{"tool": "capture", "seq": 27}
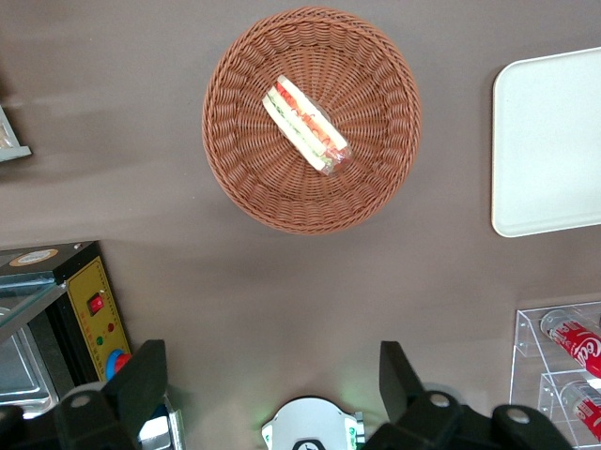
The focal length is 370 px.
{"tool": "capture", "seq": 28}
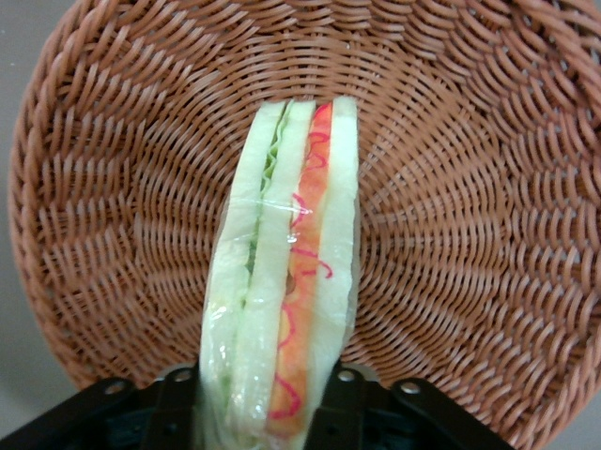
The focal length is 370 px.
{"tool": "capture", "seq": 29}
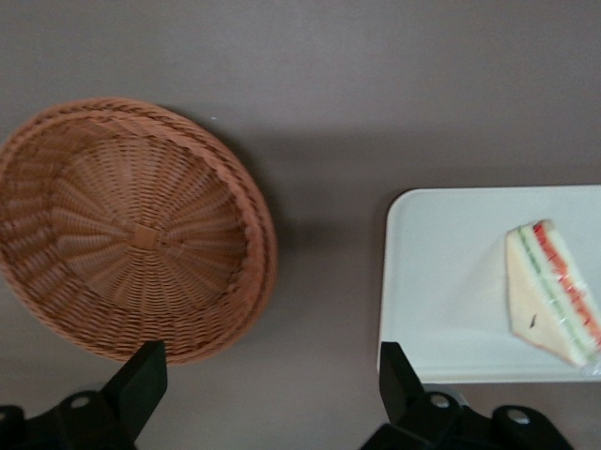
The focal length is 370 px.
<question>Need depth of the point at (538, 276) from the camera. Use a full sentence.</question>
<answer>The range from the camera to the point at (538, 276) is 37.9 cm.</answer>
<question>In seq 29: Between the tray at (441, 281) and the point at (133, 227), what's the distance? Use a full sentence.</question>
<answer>Measured point to point, the tray at (441, 281) and the point at (133, 227) are 36.2 cm apart.</answer>
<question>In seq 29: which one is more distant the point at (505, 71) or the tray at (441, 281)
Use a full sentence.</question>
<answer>Ranking the point at (505, 71) and the tray at (441, 281) by depth, the farther comes out as the tray at (441, 281).</answer>
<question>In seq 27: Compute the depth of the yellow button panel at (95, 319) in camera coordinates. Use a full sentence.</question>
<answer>The distance between the lens and the yellow button panel at (95, 319) is 55.6 cm.</answer>
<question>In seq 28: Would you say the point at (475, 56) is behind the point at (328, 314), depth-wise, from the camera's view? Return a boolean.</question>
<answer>true</answer>
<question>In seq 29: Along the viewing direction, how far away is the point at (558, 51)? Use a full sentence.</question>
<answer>Seen from the camera, the point at (558, 51) lies at a depth of 34.6 cm.</answer>
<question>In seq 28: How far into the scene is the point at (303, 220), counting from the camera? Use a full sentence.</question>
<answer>The distance between the lens and the point at (303, 220) is 12.3 cm.</answer>
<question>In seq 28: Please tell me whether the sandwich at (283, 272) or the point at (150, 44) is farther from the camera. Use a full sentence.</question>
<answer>Of the sandwich at (283, 272) and the point at (150, 44), the more distant from the viewpoint is the point at (150, 44).</answer>
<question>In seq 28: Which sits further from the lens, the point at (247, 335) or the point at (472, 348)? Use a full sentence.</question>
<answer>Of the point at (472, 348) and the point at (247, 335), the more remote from the camera is the point at (472, 348).</answer>
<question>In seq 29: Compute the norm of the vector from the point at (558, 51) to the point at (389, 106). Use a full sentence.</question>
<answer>A string stretched from the point at (558, 51) to the point at (389, 106) would measure 16.5 cm.</answer>
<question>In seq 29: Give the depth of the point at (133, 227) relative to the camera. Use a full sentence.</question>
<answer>The camera is separated from the point at (133, 227) by 40.3 cm.</answer>
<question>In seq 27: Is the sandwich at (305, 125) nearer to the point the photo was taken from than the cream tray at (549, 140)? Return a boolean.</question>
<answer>true</answer>
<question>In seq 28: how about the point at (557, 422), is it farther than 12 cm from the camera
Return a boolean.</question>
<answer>true</answer>
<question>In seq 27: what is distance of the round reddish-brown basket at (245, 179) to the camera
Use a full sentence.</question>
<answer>Measured from the camera, the round reddish-brown basket at (245, 179) is 53.8 cm away.</answer>
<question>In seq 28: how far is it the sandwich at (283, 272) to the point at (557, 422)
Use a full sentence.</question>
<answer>The distance separating the sandwich at (283, 272) and the point at (557, 422) is roughly 15.5 cm.</answer>
